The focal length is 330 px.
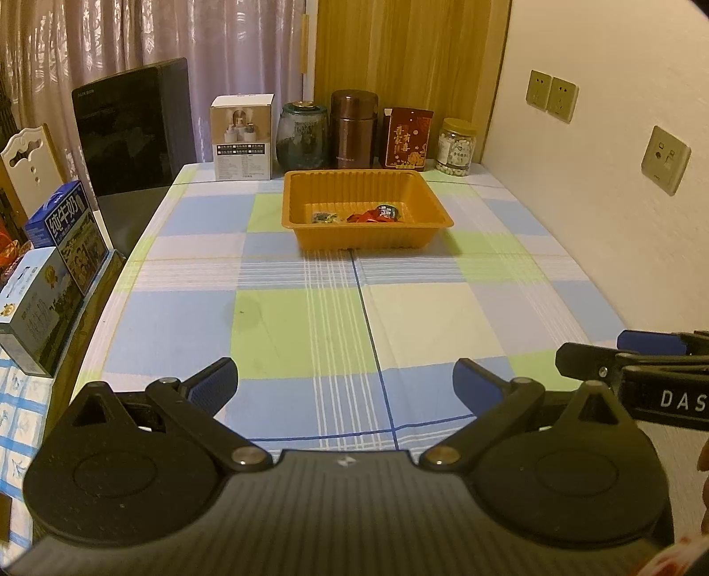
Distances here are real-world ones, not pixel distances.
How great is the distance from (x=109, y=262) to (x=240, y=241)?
69.2 centimetres

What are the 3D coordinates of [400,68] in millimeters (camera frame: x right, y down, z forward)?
(136, -530, 698)

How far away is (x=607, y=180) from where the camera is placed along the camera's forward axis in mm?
458

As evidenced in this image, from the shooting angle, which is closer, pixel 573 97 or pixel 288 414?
pixel 288 414

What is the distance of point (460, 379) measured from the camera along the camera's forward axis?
0.128 metres

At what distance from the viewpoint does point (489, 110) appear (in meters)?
0.796

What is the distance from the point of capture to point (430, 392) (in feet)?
1.163

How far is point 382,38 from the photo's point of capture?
63.8 cm

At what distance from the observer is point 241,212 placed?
610 millimetres

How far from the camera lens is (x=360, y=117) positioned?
688 millimetres

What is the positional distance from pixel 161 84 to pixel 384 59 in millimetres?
591

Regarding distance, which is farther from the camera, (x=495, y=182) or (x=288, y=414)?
(x=495, y=182)

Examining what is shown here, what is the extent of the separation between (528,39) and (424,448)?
2.954 feet

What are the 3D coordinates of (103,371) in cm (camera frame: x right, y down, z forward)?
(-30.6, 11.4, 32.4)

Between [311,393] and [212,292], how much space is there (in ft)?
0.700

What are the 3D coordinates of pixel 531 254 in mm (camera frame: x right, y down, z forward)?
(363, -52, 576)

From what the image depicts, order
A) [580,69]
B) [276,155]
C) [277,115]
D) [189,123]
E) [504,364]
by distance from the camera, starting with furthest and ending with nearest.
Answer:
[189,123] > [276,155] > [277,115] > [580,69] > [504,364]

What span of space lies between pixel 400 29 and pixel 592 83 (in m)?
0.462

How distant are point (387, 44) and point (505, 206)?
490 mm

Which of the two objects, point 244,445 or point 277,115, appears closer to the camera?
point 244,445

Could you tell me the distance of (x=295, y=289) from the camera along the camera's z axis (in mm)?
468

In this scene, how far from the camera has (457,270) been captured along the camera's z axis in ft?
1.715

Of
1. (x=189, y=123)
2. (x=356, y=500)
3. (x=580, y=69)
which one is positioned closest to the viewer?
(x=356, y=500)
